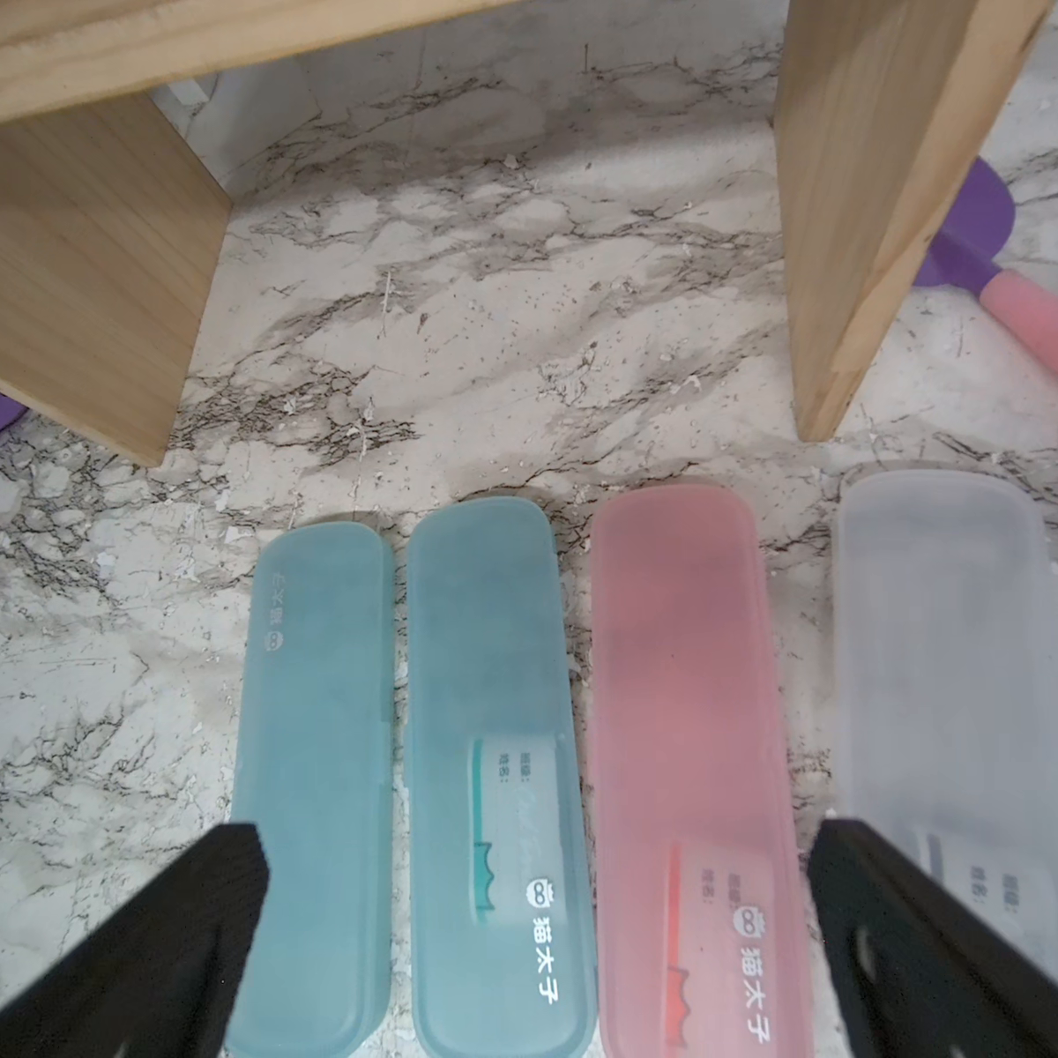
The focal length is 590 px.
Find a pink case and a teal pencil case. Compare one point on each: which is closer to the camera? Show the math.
Pink case: pixel (700, 875), depth ≈ 22.8 cm
Teal pencil case: pixel (312, 773), depth ≈ 27.7 cm
Comparison: 22.8 < 27.7
Closer to the camera: pink case
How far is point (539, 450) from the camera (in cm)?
31.8
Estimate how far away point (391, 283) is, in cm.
37.7
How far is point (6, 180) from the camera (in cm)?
28.5
